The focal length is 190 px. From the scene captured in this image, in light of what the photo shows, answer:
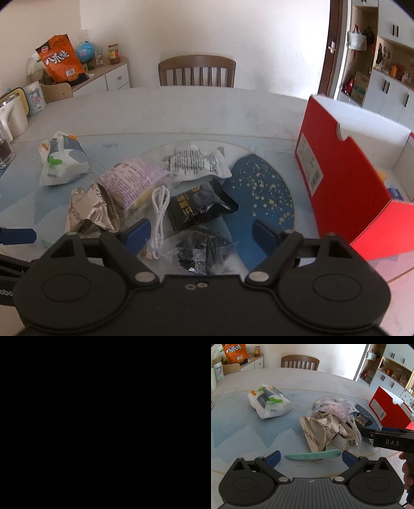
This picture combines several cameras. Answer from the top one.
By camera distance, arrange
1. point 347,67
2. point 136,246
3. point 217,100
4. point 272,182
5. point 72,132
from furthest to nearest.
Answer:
point 347,67 → point 217,100 → point 72,132 → point 272,182 → point 136,246

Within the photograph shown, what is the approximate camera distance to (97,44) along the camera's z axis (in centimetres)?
93.4

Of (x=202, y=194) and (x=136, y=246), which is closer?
(x=136, y=246)

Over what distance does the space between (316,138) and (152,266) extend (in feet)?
0.816

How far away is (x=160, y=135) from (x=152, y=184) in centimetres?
16.7

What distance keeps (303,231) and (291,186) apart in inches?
2.86

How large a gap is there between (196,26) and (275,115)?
90.3cm

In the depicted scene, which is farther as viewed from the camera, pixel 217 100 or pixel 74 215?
pixel 217 100

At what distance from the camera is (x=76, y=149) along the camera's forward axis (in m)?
0.260

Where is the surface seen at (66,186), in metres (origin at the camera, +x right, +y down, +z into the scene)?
(-0.211, 0.015, 0.244)

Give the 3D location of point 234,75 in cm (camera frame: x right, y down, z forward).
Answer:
(20.7, -64.1, 109.3)

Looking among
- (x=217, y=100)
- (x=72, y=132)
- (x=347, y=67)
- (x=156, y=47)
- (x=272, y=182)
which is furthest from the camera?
(x=347, y=67)

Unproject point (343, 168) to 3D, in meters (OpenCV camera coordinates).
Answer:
(0.141, -0.009, 0.155)

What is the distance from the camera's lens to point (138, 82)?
1.143 meters

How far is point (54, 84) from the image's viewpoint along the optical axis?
1.949 feet

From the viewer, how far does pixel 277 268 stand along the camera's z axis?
0.060 meters

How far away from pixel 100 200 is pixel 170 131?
21.5 centimetres

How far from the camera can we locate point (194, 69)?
103.9 centimetres

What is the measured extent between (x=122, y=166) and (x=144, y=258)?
10.6 centimetres

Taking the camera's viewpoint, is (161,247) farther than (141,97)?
No

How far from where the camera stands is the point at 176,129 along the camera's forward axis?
35.9cm

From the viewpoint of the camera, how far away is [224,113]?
1.365ft

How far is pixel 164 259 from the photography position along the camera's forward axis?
0.174 meters
